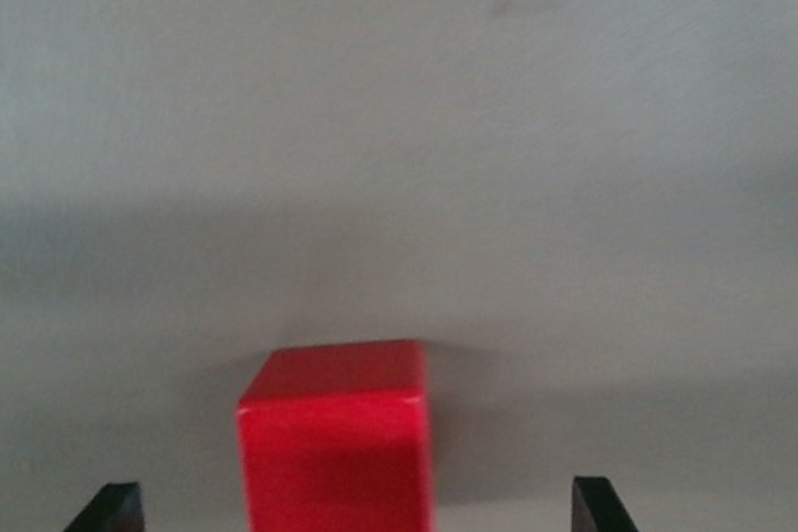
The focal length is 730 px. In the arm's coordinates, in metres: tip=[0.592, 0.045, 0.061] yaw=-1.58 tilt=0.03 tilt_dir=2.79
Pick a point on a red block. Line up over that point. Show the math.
Red block: at (333, 417)
Where the gripper would land: (368, 452)
Error right in the picture ≈ -0.009 m
Error up in the picture ≈ 0.009 m
Picture right, in the arm's axes = (cos(yaw), sin(yaw)) = (cos(-1.58), sin(-1.58)) = (-0.009, -1.000)
Picture up, in the arm's axes = (-sin(yaw), cos(yaw)) = (1.000, -0.009)
Move = error right × picture right + error up × picture up = -0.009 × (-0.009, -1.000) + 0.009 × (1.000, -0.009) = (0.009, 0.009) m
New position = tip + move = (0.592, 0.045) + (0.009, 0.009) = (0.601, 0.054) m
Distance to move = √(0.009² + 0.009²) = 0.013 m
Lined up to begin with (within 0.02 m)? 0.013 < 0.02, so yes
